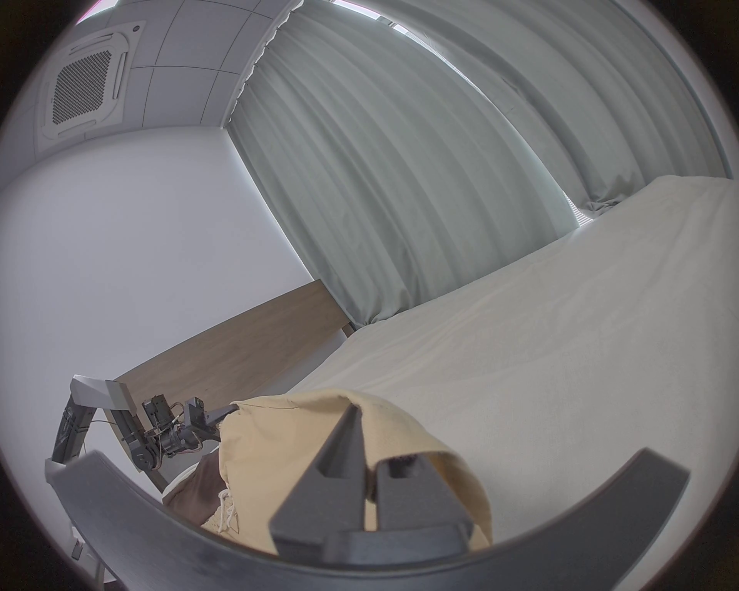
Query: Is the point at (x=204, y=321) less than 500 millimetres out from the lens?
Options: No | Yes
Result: No
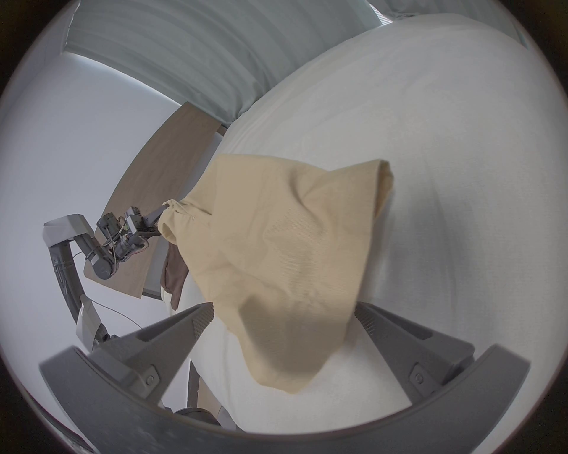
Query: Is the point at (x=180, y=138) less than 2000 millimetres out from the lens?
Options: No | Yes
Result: Yes
